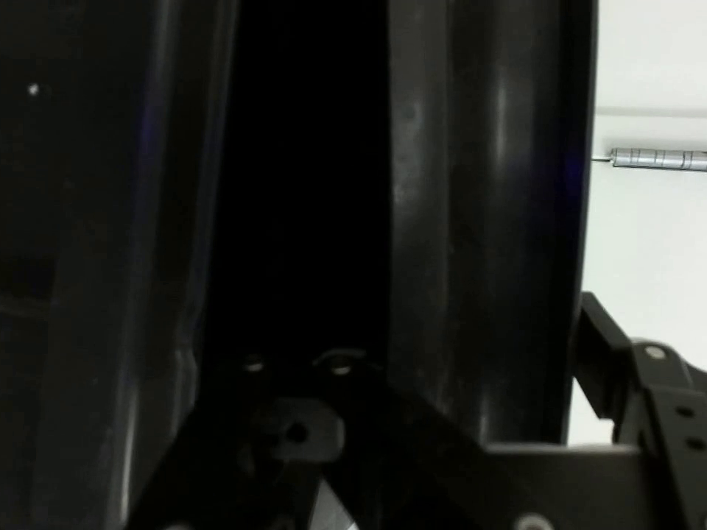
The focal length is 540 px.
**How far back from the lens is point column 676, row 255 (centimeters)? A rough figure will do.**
57 centimeters

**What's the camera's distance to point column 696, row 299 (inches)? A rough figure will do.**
22 inches

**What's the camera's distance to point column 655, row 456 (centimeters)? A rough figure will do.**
9 centimeters

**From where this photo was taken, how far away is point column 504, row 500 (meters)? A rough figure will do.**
0.07 meters

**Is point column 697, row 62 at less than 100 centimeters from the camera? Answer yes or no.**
Yes

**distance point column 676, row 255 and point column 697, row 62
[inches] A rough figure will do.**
8 inches

